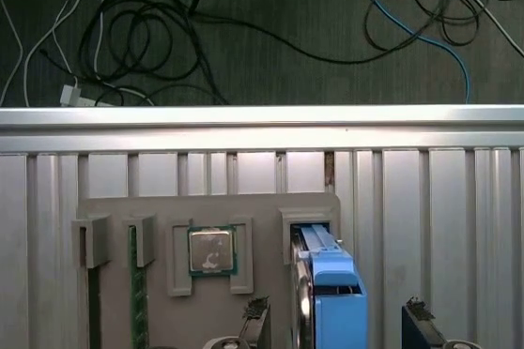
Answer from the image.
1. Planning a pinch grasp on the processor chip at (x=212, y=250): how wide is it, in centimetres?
Close to 3.5 cm.
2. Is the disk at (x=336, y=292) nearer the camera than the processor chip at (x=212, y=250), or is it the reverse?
That would be the disk.
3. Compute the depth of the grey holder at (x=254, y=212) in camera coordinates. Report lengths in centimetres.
Estimated at 29.4 cm.
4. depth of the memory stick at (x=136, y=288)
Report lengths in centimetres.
It's roughly 27.0 cm from the lens.
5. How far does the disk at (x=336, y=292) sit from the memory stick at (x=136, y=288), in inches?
Looks like 7.3 in.
